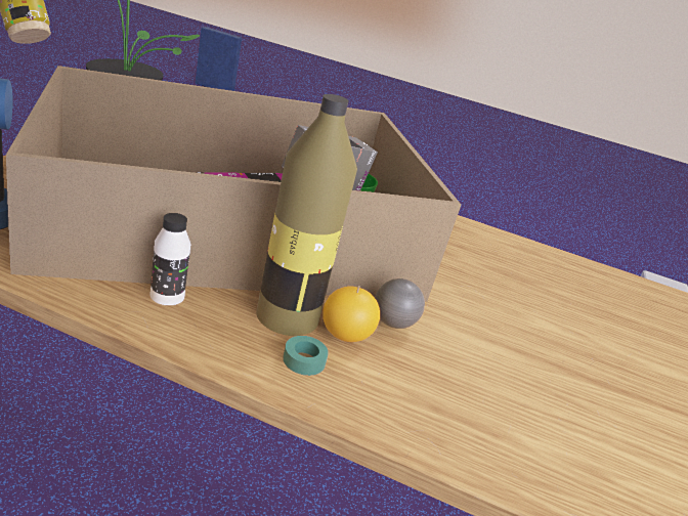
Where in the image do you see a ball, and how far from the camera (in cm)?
[399, 303], 87.0 cm

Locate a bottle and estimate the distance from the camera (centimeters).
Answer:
[170,261], 80.3 centimeters

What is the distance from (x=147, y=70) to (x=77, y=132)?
0.236m

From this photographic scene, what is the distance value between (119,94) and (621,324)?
94.8 cm

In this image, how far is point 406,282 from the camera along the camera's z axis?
891 millimetres

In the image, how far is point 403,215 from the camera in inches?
35.63

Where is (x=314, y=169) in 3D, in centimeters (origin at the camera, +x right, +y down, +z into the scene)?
(-3.4, -10.2, 72.9)

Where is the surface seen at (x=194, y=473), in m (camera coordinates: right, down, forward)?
(-0.336, 0.484, 1.406)

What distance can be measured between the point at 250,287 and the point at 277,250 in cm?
14.0

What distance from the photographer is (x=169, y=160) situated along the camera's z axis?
1.188 meters

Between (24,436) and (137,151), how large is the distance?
71.7cm

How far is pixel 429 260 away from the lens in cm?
95.7

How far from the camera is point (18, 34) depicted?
1.101m

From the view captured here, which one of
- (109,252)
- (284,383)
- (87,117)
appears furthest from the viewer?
(87,117)

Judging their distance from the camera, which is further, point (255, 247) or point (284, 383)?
point (255, 247)

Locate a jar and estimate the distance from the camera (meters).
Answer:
[25,19], 1.089 meters

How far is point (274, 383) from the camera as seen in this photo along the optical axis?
2.471 feet

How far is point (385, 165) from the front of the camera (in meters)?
1.194

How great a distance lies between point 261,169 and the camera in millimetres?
1241

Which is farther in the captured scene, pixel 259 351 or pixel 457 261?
pixel 457 261
